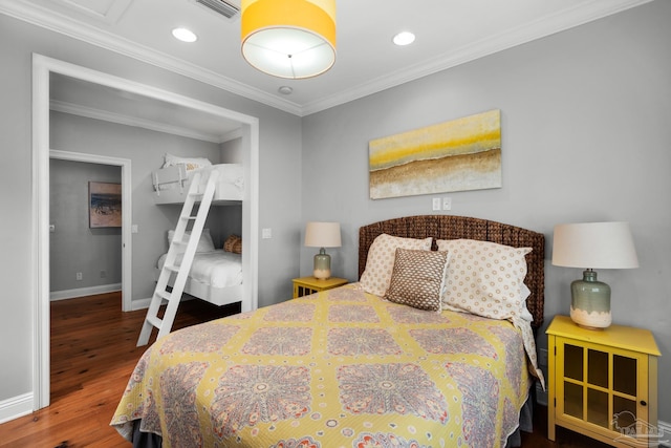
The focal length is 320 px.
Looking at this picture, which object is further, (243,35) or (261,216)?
(261,216)

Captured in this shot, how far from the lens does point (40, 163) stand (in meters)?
2.08

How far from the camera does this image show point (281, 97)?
346cm

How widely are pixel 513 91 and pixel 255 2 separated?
6.30ft

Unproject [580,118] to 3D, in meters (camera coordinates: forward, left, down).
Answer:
(2.04, -1.58, -0.69)

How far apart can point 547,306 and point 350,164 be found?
2.12 metres

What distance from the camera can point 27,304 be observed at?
207 cm

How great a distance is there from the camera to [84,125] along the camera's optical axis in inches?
162

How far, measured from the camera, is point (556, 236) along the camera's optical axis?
6.14ft

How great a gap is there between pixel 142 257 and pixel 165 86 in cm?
283

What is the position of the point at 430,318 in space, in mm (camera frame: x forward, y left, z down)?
(1948, -585, 582)

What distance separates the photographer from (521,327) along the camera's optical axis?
1.88 m

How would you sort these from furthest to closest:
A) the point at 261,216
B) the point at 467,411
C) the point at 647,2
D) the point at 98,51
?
1. the point at 261,216
2. the point at 98,51
3. the point at 647,2
4. the point at 467,411

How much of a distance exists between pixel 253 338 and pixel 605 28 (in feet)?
9.17

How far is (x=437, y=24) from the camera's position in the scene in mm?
2193

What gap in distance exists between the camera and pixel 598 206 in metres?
1.98

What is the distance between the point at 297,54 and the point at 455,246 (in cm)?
164

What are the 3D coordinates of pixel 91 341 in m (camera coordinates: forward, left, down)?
(3.28, 2.53, 1.22)

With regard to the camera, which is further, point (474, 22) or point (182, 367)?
point (474, 22)

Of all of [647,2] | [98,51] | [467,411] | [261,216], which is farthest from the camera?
[261,216]

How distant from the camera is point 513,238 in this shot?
2.24m

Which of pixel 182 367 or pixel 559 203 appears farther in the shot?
pixel 559 203

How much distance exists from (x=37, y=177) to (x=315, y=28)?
2.09m
